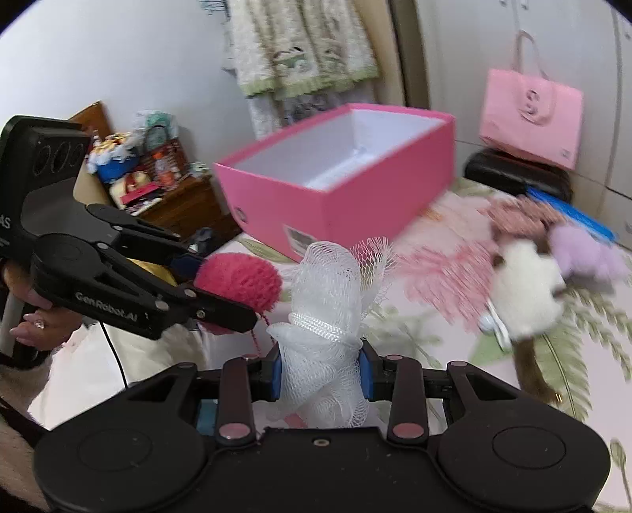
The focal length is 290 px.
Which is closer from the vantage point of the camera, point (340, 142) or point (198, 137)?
point (340, 142)

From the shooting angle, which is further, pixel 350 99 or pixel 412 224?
pixel 350 99

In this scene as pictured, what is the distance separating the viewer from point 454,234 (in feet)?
1.071

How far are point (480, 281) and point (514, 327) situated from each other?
7.9cm

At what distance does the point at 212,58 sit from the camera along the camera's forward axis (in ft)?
3.711

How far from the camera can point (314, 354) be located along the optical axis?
11.1 centimetres

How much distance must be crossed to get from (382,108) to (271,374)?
1.534 ft

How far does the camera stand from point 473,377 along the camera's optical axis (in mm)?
79

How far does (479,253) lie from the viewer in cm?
29.6

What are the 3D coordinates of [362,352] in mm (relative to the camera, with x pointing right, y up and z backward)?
(18, -30, -119)

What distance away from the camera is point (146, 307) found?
0.120 m

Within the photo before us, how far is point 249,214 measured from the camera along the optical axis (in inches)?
13.91

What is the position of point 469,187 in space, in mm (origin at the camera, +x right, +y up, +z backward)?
(230, 143, -395)

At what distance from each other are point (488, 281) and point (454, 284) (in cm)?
3.9

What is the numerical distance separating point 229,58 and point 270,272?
1535 millimetres

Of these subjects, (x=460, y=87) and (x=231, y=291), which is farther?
(x=460, y=87)

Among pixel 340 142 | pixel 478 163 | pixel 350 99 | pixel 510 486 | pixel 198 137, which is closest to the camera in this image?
pixel 510 486

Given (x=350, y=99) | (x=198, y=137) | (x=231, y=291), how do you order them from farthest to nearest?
(x=198, y=137), (x=350, y=99), (x=231, y=291)

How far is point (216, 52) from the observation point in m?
1.120

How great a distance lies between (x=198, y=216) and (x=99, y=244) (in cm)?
114.8

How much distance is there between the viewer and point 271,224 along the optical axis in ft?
1.064

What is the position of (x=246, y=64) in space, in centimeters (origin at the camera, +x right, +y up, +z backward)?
(-24.8, 72.9, -77.3)

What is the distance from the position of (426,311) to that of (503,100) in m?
0.809
